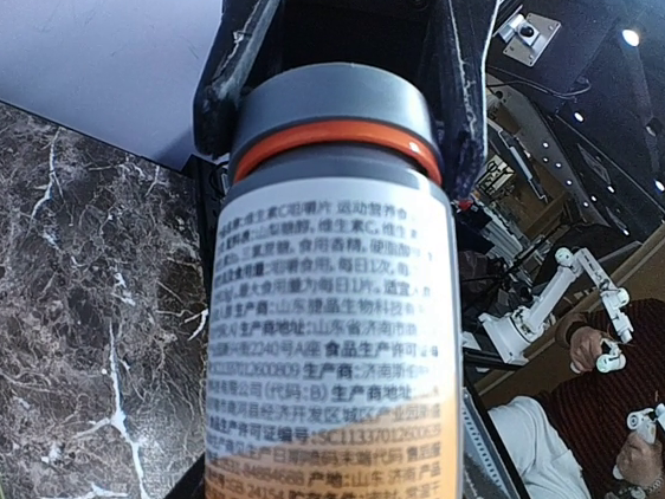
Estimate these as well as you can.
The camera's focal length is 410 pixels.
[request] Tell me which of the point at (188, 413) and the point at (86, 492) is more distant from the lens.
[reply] The point at (188, 413).
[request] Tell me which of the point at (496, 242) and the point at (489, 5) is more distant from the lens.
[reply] The point at (496, 242).
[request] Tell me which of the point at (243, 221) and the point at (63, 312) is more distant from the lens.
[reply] The point at (63, 312).
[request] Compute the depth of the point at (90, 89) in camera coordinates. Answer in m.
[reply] Approximately 0.523m.
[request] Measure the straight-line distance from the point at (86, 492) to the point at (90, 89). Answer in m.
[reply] Approximately 0.560m.
